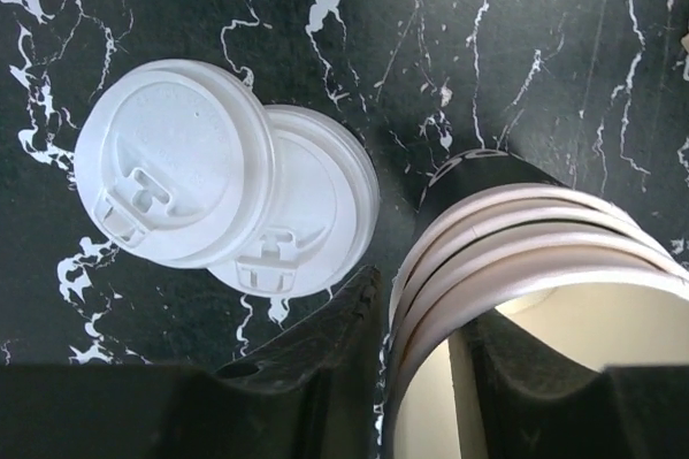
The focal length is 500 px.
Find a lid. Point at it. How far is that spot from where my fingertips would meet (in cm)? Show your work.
Where the fingertips would meet: at (412, 280), depth ≈ 14.9 cm
Lid: at (169, 161), depth ≈ 20.4 cm
Ahead = object depth - fingertip depth = 20.4 - 14.9 = 5.5 cm
Right of the fingertips ≈ -10.1 cm
Down from the fingertips ≈ -4.2 cm
Distance = √(ahead² + right² + down²) = √(5.5² + (-10.1)² + (-4.2)²) = 12.2 cm
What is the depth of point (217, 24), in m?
0.21
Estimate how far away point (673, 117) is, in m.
0.25
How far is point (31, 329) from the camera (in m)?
0.27
